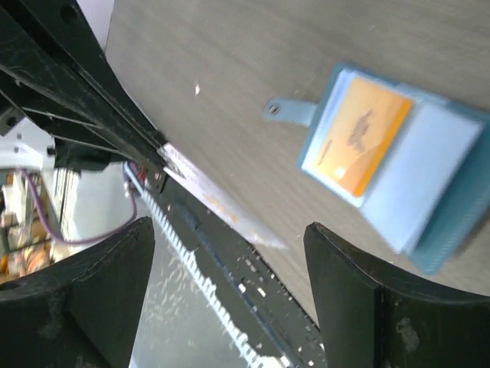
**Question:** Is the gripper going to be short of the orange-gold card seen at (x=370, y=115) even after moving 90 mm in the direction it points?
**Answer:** Yes

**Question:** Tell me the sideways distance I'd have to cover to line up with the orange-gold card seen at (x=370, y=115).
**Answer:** Right: 10.9 cm

